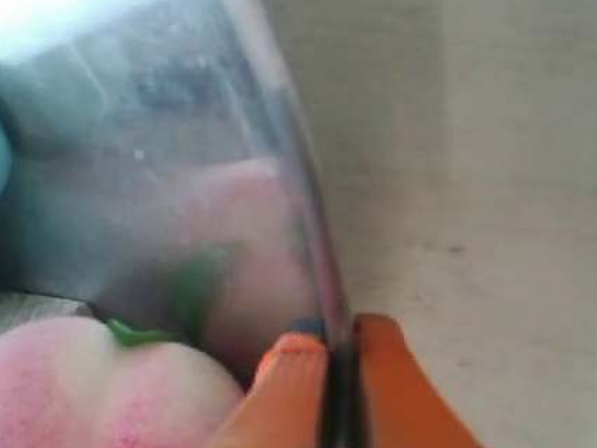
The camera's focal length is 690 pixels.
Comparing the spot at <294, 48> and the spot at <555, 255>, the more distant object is the spot at <294, 48>.
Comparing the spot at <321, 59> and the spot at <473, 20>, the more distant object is the spot at <321, 59>.
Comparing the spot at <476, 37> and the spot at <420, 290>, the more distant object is the spot at <420, 290>.
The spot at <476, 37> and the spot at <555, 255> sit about 0.049 m from each other.
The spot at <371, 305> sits 0.183 m from the camera.
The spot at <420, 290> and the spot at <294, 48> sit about 0.068 m from each other.
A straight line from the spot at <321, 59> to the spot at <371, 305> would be 0.065 m long.
